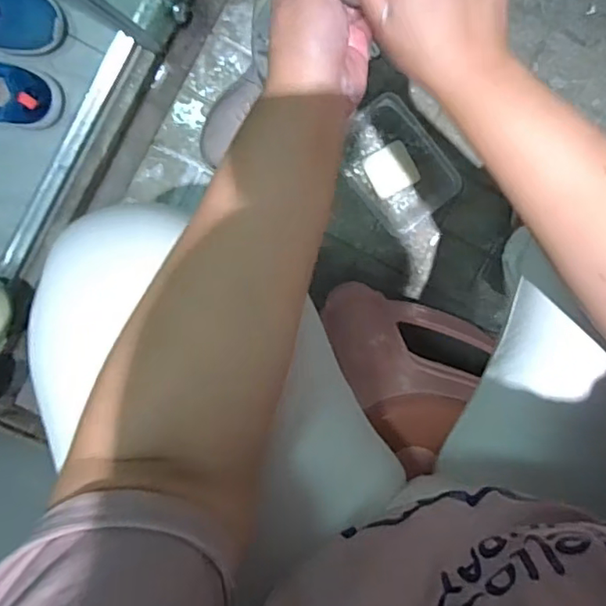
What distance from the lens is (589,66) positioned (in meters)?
0.827

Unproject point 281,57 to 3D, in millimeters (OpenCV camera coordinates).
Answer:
(-12, -158, 344)

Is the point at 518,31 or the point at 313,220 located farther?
the point at 518,31

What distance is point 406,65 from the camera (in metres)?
0.355

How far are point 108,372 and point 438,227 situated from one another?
0.662 metres

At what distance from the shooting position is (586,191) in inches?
12.45

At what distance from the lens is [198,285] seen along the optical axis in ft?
1.047

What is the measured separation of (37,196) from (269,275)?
2.021 feet

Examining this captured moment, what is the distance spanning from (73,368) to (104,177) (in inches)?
20.68

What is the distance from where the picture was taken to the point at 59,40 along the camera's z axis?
0.824 meters

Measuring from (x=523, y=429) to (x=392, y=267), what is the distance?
498mm

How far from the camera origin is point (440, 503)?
34.1cm

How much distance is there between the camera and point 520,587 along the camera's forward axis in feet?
0.860

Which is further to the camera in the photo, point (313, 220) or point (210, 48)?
point (210, 48)

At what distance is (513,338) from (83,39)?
0.741 meters

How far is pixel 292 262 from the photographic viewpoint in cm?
35.2

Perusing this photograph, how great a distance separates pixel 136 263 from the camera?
17.30 inches

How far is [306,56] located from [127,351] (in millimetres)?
201

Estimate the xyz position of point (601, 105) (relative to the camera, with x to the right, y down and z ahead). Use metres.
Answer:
(0.495, -0.327, 0.841)

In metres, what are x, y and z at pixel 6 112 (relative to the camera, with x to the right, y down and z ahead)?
(-0.390, -0.266, 0.791)
